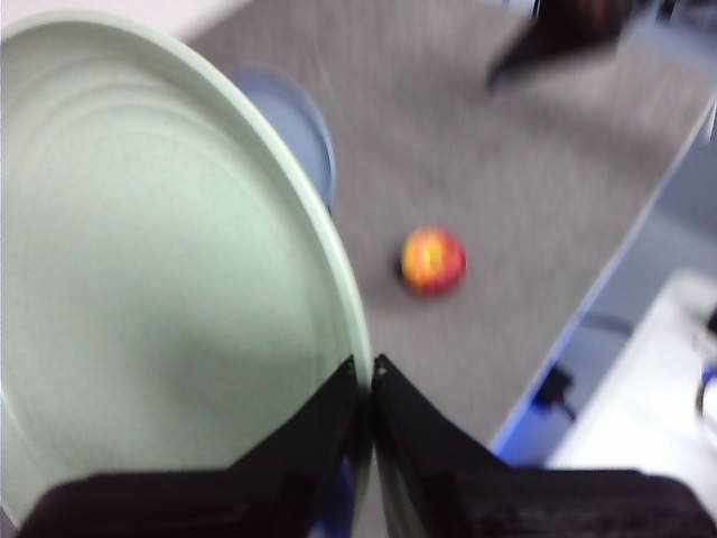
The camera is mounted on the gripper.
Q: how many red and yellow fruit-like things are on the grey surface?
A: just one
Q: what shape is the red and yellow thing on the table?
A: round
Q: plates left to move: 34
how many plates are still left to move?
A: 34 plates
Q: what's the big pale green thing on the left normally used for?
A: serving food
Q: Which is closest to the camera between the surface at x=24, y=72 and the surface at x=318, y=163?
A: The nearer to the camera, of the surface at x=24, y=72 and the surface at x=318, y=163, is the surface at x=24, y=72.
